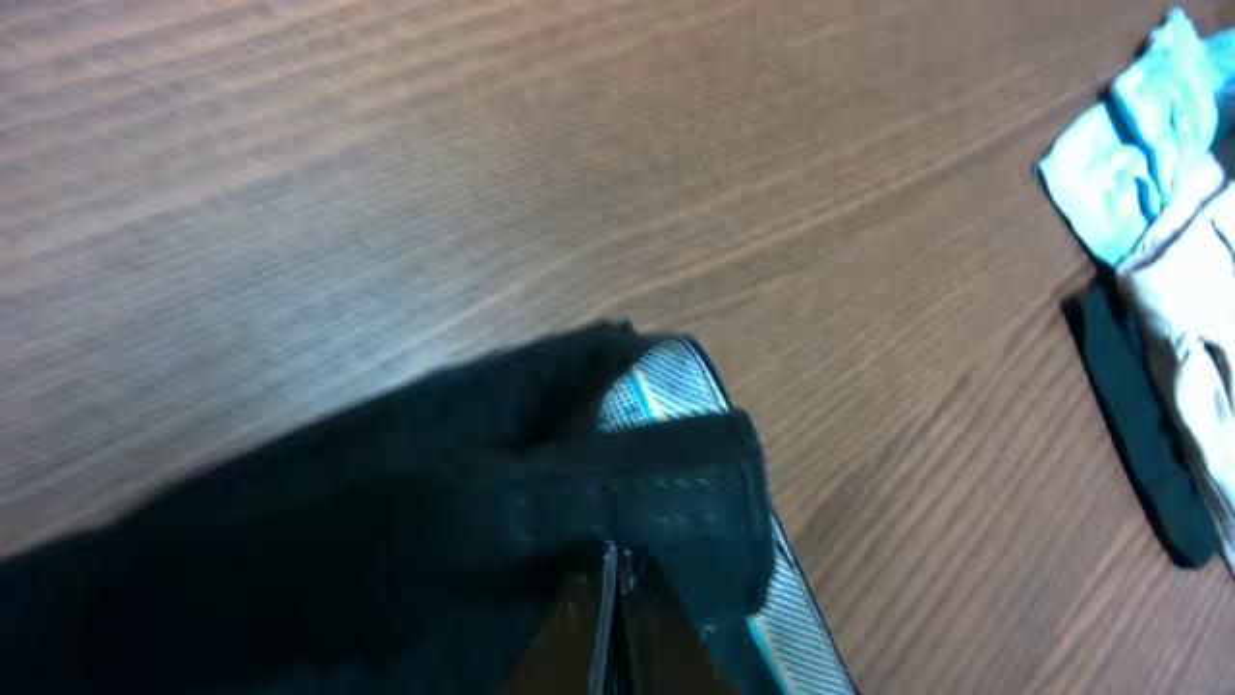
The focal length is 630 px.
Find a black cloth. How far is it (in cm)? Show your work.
Pixel: (1104, 327)
Opposite edges: (1089, 289), (1195, 566)
Apparent size = √((1195 − 1089)² + (566 − 289)²) = 297 px
Actual size ≈ 15.5 cm
Distance = focal length × actual size / apparent size = 630 × 15.5 / 297 = 32.9 cm
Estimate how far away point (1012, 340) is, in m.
0.308
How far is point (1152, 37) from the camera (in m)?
0.446
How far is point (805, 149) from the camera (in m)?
0.272
